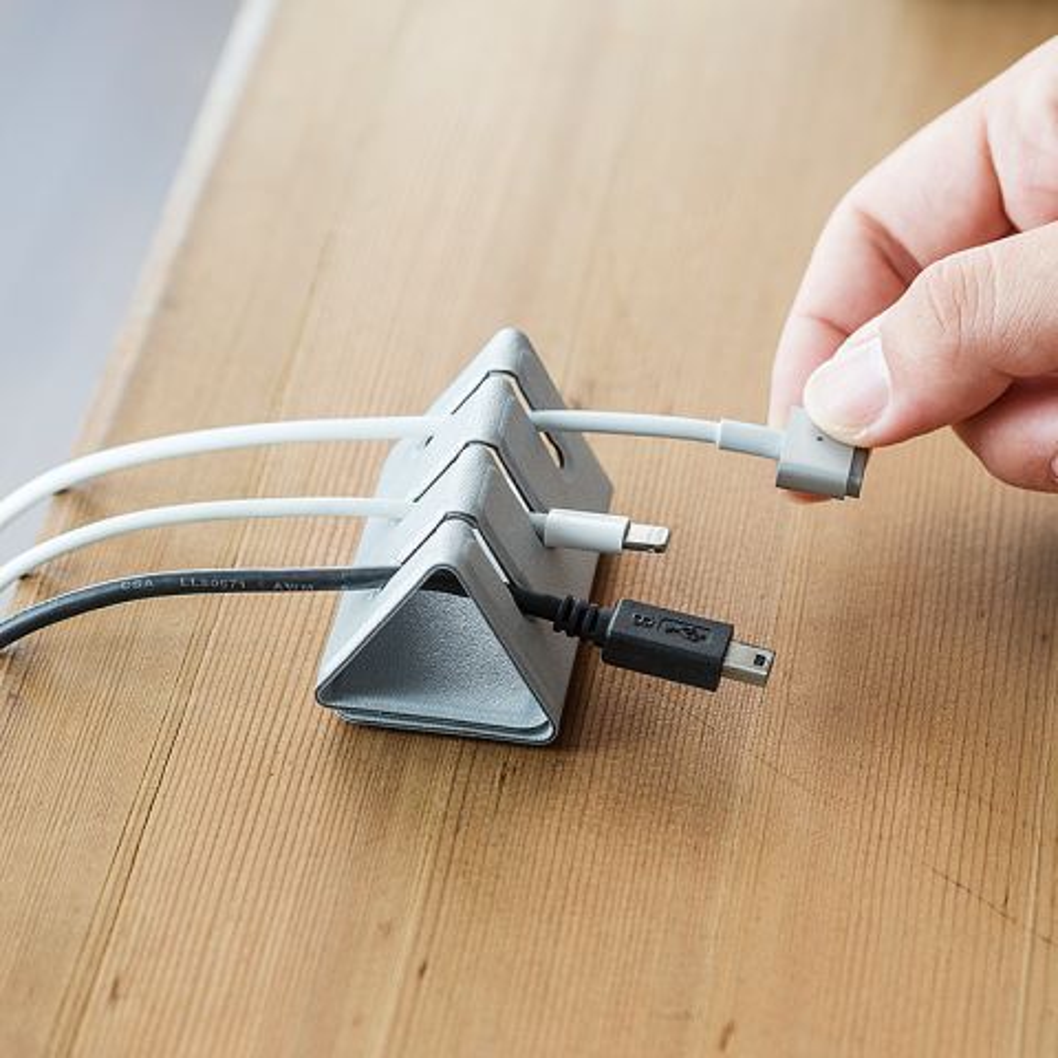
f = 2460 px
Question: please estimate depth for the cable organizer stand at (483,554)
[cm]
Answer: 38.9 centimeters from the camera.

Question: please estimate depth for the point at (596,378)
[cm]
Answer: 45.8 centimeters from the camera.

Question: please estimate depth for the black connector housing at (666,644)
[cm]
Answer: 39.5 centimeters from the camera.

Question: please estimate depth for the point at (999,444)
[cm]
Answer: 42.2 centimeters from the camera.

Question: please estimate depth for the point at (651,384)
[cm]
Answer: 45.7 centimeters from the camera.

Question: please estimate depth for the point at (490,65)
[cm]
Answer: 51.6 centimeters from the camera.

